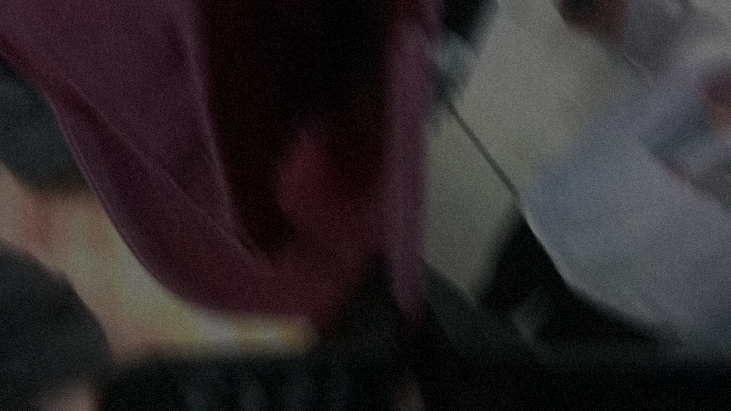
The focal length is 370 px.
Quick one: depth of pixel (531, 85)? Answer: 11.1 ft or so.
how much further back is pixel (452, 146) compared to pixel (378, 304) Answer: Something like 7.4 ft.
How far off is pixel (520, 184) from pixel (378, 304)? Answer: 8.0 ft
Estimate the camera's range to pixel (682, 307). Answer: I'd say 2.0 ft.
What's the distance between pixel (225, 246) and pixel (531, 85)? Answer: My estimate is 12.4 ft.
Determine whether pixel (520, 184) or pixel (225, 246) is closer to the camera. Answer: It looks like pixel (225, 246) is nearer.
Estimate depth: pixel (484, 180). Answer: The depth is 7.3 ft.
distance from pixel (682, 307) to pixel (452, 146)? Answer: ~6.0 ft
